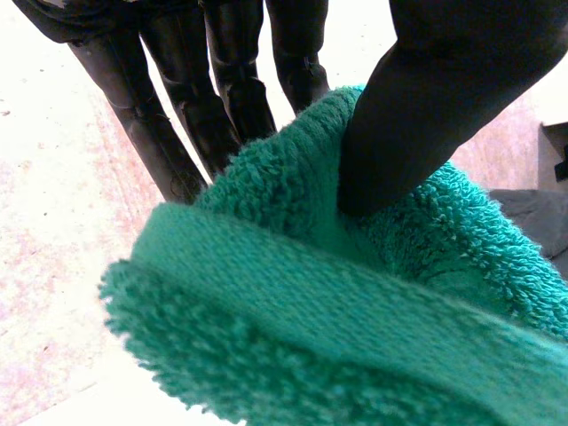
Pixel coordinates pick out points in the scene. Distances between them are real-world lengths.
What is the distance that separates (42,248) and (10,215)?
7.1 cm

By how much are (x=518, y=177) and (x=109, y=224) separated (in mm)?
1486

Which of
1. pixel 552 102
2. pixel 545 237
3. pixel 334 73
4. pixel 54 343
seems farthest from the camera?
pixel 552 102

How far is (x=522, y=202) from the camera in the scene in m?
0.596

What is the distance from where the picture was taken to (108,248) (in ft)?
2.086

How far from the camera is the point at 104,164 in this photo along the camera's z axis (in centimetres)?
63.0

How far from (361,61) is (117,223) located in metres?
0.744

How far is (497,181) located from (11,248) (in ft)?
4.818

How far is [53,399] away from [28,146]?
17.01 inches

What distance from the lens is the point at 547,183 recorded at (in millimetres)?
1519

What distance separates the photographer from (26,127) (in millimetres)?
570

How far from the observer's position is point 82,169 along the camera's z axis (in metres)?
0.612

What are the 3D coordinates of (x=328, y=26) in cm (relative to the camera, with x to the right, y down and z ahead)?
(11.3, -48.7, 88.8)

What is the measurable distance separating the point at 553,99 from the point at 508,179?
511mm

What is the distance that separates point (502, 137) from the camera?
4.338 feet

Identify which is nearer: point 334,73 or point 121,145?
point 121,145

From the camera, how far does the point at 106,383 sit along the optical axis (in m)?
0.617

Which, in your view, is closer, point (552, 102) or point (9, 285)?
point (9, 285)

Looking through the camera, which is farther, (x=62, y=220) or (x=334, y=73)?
(x=334, y=73)

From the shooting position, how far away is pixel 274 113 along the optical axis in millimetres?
811

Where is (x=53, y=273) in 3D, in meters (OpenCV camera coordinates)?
(-0.396, 0.099, 0.592)

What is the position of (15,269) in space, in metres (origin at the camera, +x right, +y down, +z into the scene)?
(-0.441, 0.087, 0.565)

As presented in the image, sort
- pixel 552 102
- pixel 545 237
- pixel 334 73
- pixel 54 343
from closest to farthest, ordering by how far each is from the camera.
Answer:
pixel 545 237 → pixel 54 343 → pixel 334 73 → pixel 552 102
